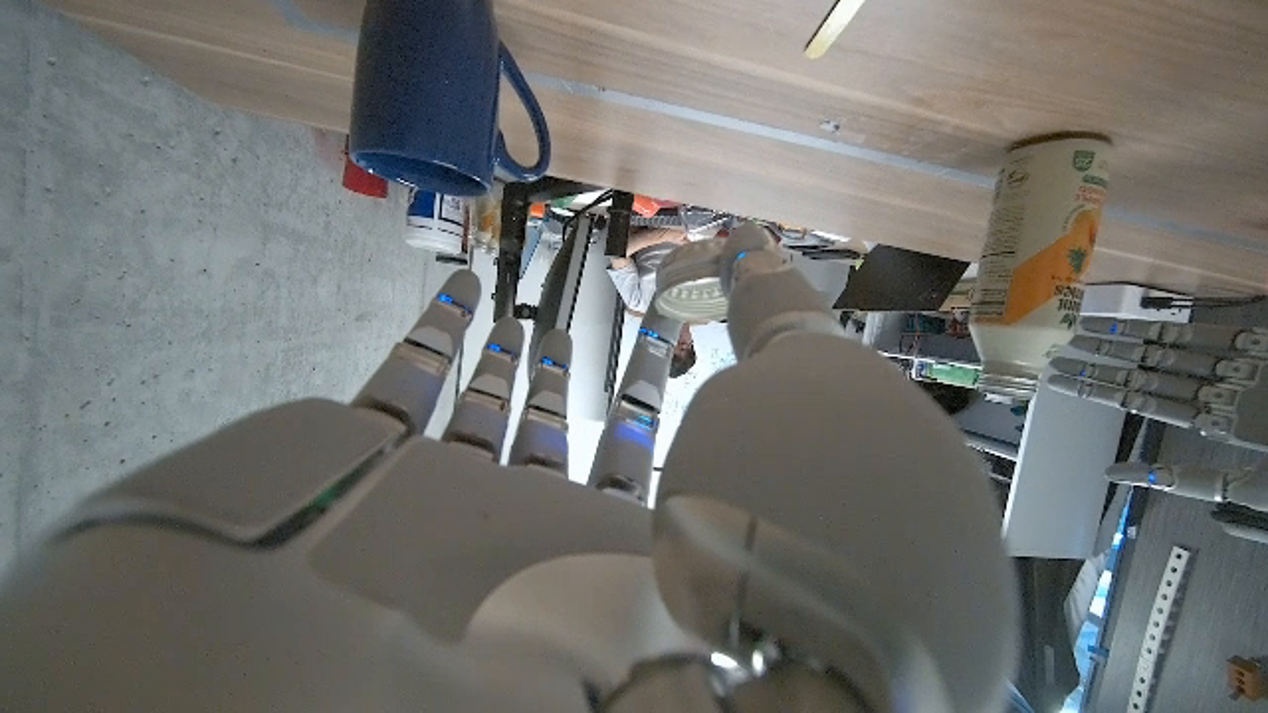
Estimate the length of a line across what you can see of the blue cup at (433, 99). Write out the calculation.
True size ≈ 11.0 cm
Endpoints: (351, 99), (535, 99)
Size in the image = 535 - 351 = 184 px
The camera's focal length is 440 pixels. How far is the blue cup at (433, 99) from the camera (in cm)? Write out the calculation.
Distance from the camera = focal length × true size / size in the image = 440 × 11.0 / 184 = 26.3 cm
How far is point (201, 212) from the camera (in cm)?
55.1
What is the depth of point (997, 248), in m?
0.345
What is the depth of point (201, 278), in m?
0.564
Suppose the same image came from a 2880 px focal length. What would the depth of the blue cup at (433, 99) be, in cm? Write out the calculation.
Distance from the camera = focal length × true size / size in the image = 2880 × 11.0 / 184 = 172.2 cm
